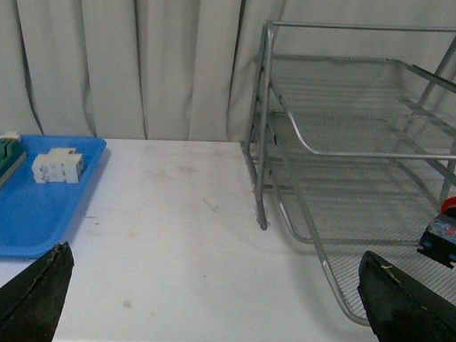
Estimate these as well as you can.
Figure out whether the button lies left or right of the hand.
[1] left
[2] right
2

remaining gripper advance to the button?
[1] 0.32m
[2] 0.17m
2

